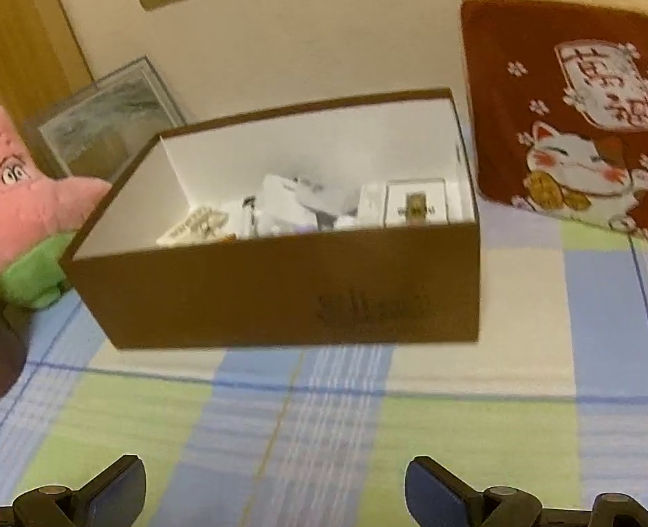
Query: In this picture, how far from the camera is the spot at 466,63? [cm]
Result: 45.3 centimeters
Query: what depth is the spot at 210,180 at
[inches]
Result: 24.2 inches
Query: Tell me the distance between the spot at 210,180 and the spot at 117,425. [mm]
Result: 325 millimeters
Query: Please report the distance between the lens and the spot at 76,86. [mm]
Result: 719 millimeters
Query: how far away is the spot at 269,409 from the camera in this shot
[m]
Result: 0.387 meters
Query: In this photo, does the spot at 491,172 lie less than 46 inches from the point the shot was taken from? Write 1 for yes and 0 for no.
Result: 1
